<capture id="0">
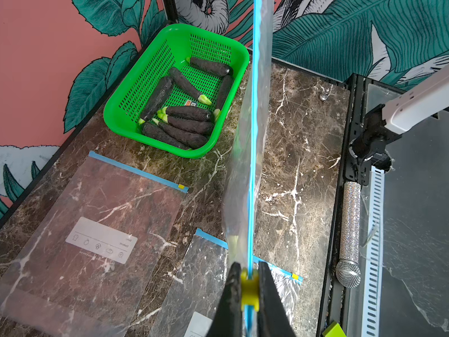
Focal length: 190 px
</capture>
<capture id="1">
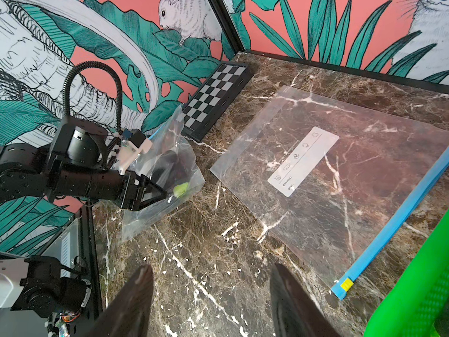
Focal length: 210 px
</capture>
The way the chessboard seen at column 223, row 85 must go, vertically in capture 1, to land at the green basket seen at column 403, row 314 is down.
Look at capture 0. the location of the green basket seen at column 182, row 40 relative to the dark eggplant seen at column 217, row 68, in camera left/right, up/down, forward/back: 4.4 inches to the left, 3.2 inches up and 0.1 inches back
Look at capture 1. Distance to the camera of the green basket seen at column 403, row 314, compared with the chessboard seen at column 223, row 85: closer.
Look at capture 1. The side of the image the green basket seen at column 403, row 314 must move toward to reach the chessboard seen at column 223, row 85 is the left.
